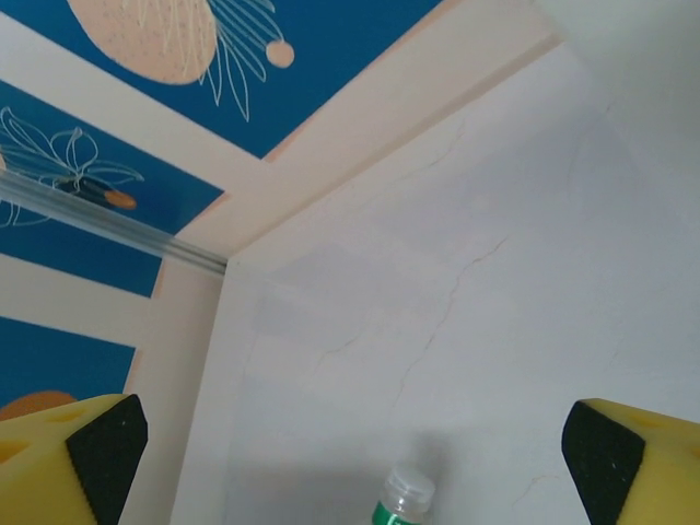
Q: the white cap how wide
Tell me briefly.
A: Best guess: 4.0 cm.
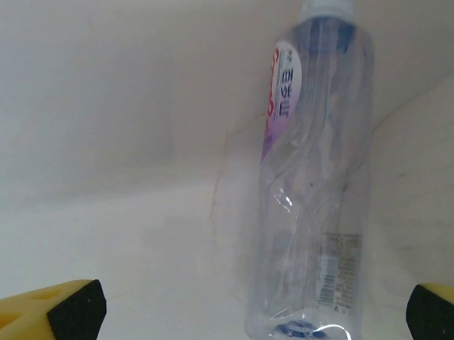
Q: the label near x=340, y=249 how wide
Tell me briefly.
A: Best guess: 2.3 cm.
